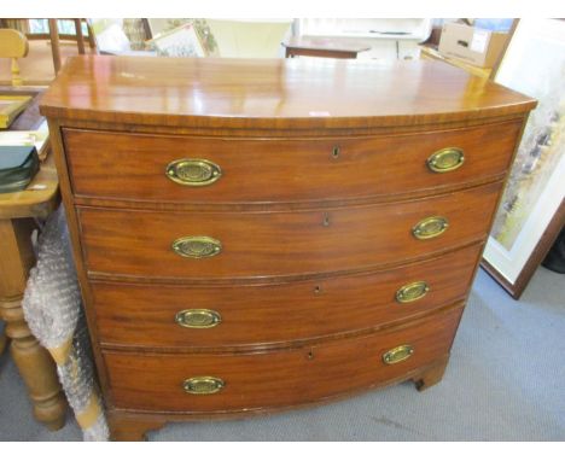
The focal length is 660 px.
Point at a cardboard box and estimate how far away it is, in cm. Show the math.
Pixel: (472, 44)
Opposite edges: (440, 39), (501, 50)
Size in pixels = √((501 − 440)² + (50 − 39)²) = 62 px
True size ≈ 29.9 cm
Distance = focal length × true size / size in pixels = 660 × 29.9 / 62 = 318.3 cm
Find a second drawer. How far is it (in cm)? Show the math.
Pixel: (281, 237)
Opposite edges: (86, 251), (488, 222)
Size in pixels = √((488 − 86)² + (251 − 222)²) = 403 px
True size ≈ 99.2 cm
Distance = focal length × true size / size in pixels = 660 × 99.2 / 403 = 162.5 cm
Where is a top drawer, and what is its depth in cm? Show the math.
Pixel: (280, 164)
Opposite edges: (70, 171), (508, 161)
Size in pixels = √((508 − 70)² + (171 − 161)²) = 438 px
True size ≈ 100.1 cm
Distance = focal length × true size / size in pixels = 660 × 100.1 / 438 = 150.8 cm
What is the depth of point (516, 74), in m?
2.696
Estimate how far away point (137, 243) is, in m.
1.566
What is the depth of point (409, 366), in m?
2.132
